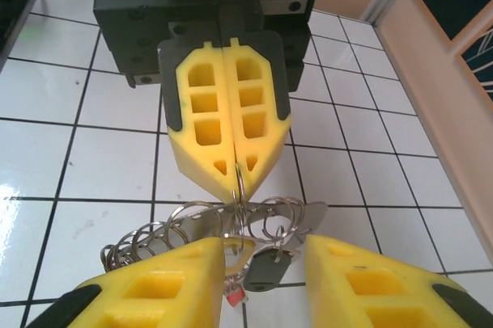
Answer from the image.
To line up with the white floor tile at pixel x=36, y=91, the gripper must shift left.
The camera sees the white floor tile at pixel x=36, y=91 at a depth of forty centimetres.
